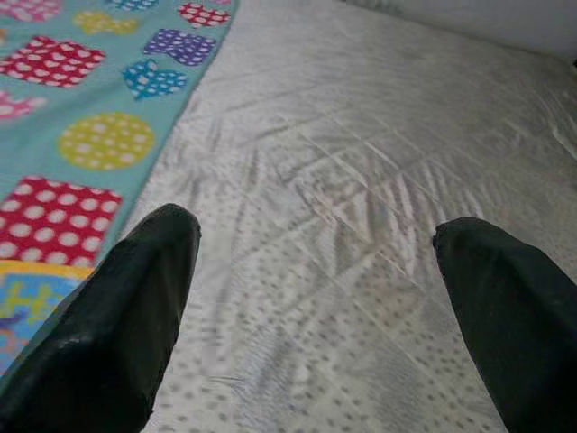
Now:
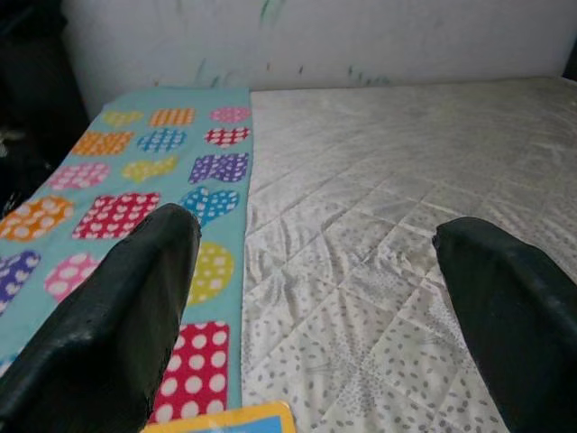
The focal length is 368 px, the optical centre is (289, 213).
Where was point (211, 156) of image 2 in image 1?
[176, 32]
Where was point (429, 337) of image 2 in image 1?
[305, 260]
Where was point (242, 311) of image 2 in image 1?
[142, 190]
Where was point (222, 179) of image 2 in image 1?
[177, 59]
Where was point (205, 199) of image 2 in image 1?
[150, 74]
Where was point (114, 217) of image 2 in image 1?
[47, 64]
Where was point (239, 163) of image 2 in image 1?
[203, 48]
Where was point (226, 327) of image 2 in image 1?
[120, 199]
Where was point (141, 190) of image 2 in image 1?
[86, 44]
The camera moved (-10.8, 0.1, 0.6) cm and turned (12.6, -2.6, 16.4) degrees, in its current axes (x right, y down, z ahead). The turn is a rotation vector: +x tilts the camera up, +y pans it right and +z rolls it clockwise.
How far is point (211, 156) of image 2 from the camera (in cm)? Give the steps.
In image 1: (176, 32)
Lens distortion: small
Without the rotation = (176, 32) rotated by (-12.6, 2.6, -16.4) degrees = (169, 158)
Shift in x = 169 − 211 = -42 px
Pixels from centre = 169 − 289 = -120 px
Depth = (focal length × move right − pixels from centre × move ahead) ÷ shift = (368 × (-10.8) − (-120) × 0.6) ÷ (-42) = (-3974.4 − (-72)) ÷ (-42) = -3902.4 ÷ (-42) = 92.9 cm
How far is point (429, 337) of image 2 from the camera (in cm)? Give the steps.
In image 1: (305, 260)
Lens distortion: small
Without the rotation = (305, 260) rotated by (-12.6, 2.6, -16.4) degrees = (348, 336)
Shift in x = 348 − 429 = -81 px
Pixels from centre = 348 − 289 = 59 px
Depth = (focal length × move right − pixels from centre × move ahead) ÷ shift = (368 × (-10.8) − 59 × 0.6) ÷ (-81) = (-3974.4 − 35.4) ÷ (-81) = -4009.8 ÷ (-81) = 49.5 cm
